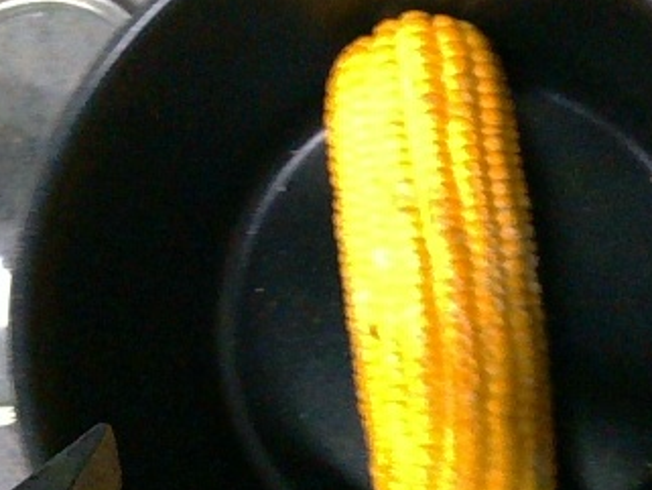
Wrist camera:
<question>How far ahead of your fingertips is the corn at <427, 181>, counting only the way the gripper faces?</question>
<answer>0.108 metres</answer>
